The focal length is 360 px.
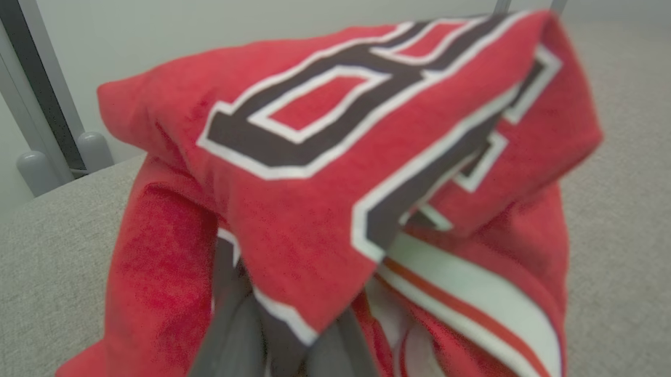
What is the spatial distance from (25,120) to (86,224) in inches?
13.72

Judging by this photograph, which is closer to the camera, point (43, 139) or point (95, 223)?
point (95, 223)

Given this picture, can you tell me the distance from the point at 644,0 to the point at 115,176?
3.356 ft

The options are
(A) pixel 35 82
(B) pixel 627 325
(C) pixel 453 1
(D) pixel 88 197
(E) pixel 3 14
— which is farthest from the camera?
(C) pixel 453 1

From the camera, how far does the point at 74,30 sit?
15.83 inches

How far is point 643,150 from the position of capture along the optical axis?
27.5 cm

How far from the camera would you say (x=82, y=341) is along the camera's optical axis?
140 millimetres

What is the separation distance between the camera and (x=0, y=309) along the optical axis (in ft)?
0.51

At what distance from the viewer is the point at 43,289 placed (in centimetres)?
16.1

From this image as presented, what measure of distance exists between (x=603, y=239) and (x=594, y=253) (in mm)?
14

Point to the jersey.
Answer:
(333,162)

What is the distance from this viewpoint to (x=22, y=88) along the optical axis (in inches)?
15.47

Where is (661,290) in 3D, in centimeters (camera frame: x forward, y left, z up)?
(18.1, -15.5, -4.9)

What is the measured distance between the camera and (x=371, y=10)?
71.8 centimetres

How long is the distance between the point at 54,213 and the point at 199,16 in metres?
0.40

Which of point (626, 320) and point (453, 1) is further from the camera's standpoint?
point (453, 1)

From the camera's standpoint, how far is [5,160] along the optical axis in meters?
0.41

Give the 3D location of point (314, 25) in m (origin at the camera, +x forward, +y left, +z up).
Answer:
(0.644, 0.040, 0.292)
